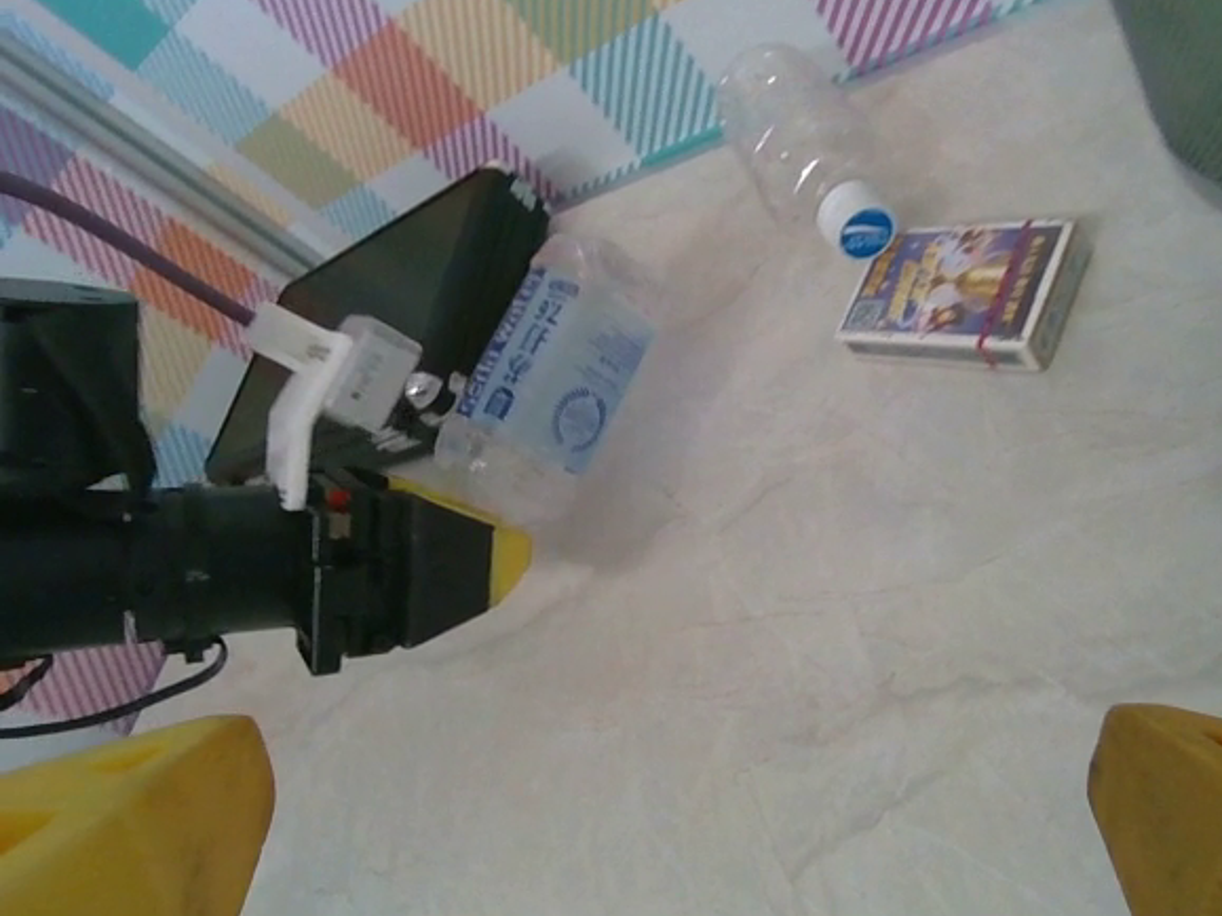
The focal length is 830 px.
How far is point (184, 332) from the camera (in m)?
0.780
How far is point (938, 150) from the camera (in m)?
0.412
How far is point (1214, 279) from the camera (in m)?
0.291
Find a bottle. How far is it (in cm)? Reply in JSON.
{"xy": [809, 150], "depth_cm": 38.1}
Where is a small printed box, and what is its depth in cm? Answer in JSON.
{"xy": [978, 294], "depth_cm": 32.8}
